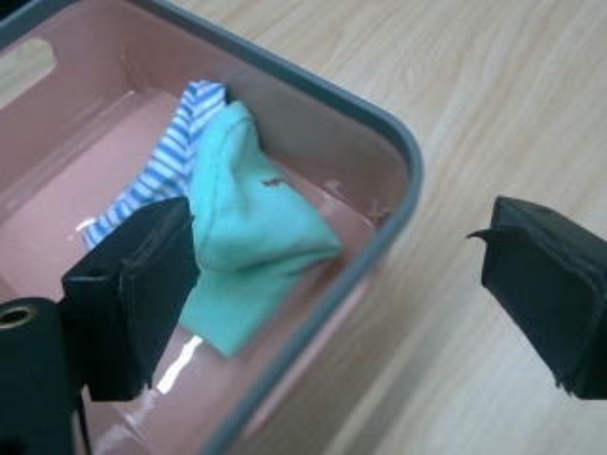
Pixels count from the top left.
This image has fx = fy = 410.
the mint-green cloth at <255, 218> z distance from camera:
8.5 inches.
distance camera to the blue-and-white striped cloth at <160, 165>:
9.6 inches.
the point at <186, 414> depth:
8.7 inches.
